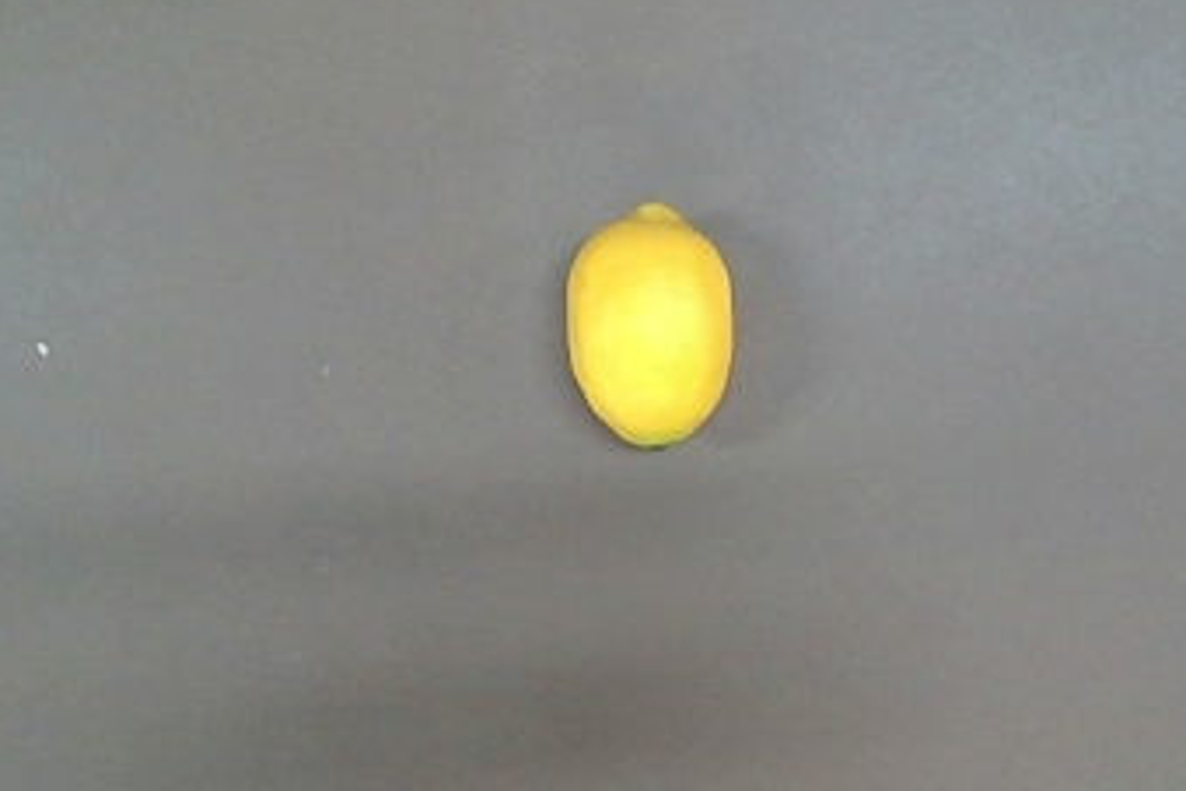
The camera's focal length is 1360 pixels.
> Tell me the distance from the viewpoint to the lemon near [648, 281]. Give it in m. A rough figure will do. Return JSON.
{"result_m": 0.49}
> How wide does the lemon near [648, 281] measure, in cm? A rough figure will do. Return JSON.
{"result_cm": 6}
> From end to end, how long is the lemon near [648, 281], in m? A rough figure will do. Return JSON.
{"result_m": 0.09}
